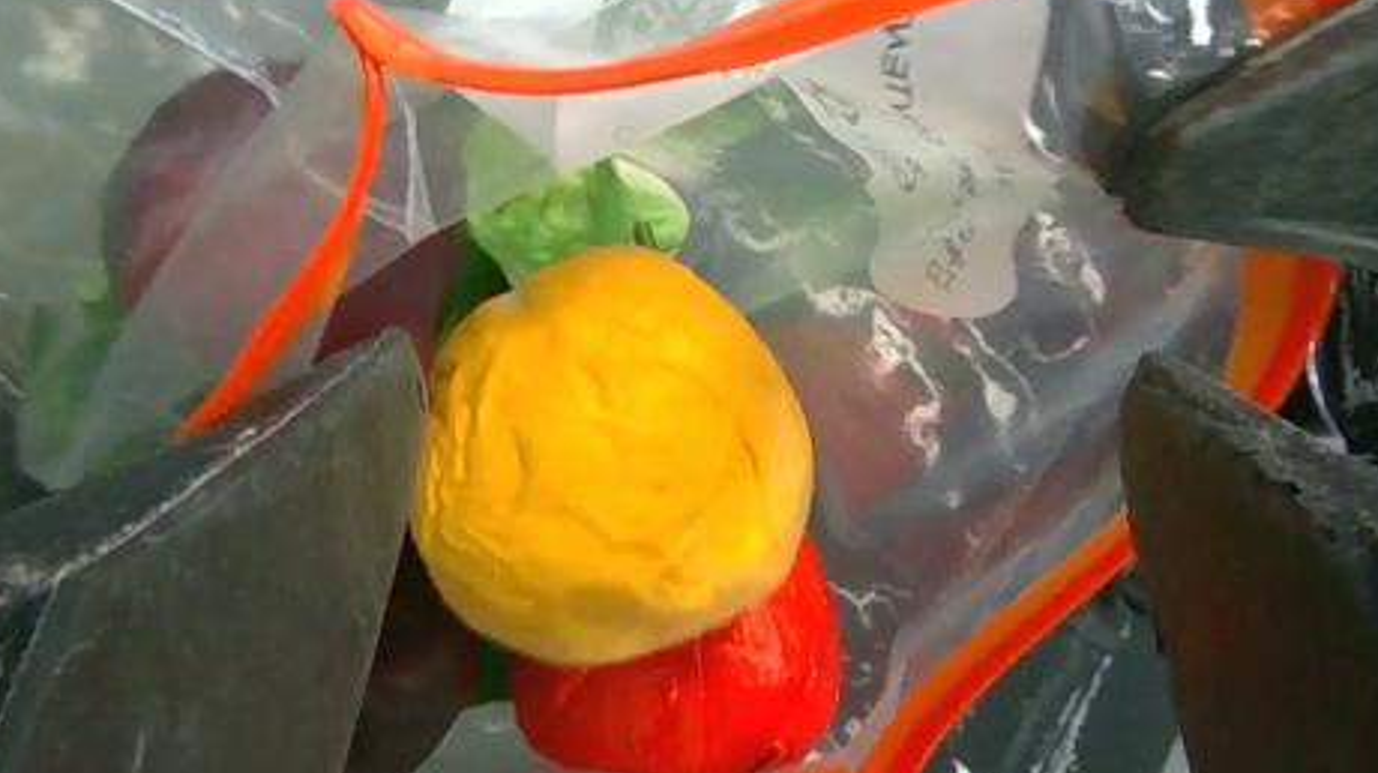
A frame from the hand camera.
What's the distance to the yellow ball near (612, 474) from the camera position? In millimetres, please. About 171 millimetres from the camera.
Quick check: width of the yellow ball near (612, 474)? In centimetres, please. The yellow ball near (612, 474): about 5.5 centimetres.
